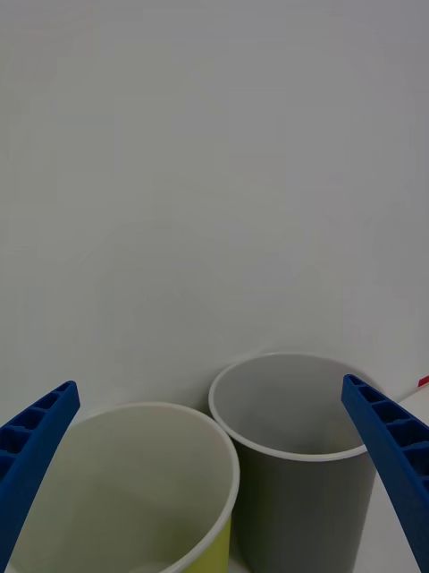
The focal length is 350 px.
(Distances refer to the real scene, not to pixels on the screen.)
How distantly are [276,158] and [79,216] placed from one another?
0.251 meters

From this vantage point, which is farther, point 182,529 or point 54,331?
point 182,529

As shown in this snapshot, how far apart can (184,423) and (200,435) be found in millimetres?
25

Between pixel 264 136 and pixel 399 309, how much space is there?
1.432 ft

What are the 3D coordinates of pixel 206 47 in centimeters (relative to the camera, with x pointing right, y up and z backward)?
(-0.7, 25.3, -36.5)

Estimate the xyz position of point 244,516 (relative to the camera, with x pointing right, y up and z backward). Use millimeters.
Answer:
(36, -266, -407)

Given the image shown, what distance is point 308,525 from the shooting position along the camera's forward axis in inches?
14.11

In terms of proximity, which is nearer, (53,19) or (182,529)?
(53,19)

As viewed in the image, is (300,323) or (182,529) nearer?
(182,529)

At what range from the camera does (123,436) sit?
0.399m

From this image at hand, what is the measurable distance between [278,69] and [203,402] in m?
0.429

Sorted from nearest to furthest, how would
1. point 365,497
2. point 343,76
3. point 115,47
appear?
point 115,47, point 365,497, point 343,76

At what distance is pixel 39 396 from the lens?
0.359 metres

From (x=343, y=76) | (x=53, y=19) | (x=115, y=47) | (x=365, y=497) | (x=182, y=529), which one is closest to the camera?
(x=53, y=19)

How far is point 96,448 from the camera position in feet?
1.273

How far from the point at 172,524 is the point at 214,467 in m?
0.130

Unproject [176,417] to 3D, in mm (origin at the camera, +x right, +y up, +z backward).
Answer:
(-42, -146, -396)

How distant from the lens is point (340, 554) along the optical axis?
1.274ft

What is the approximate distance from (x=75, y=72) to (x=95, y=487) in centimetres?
42.4

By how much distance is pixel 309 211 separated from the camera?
491 mm

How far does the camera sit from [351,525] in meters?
0.375

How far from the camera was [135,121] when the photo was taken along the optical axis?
1.139ft

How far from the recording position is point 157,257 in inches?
15.43
